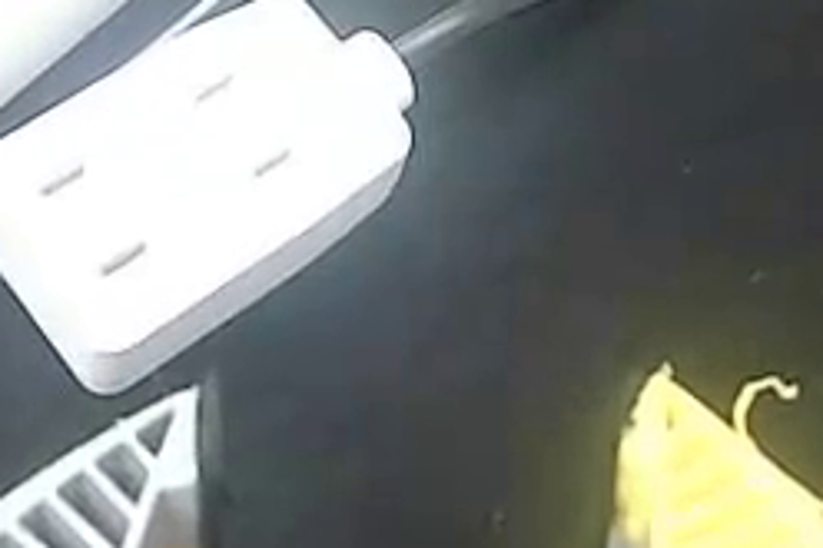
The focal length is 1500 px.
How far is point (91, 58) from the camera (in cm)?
20.1
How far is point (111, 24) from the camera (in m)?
0.204
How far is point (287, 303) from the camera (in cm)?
19.3
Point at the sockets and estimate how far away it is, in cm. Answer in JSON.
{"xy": [187, 194], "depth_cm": 17.6}
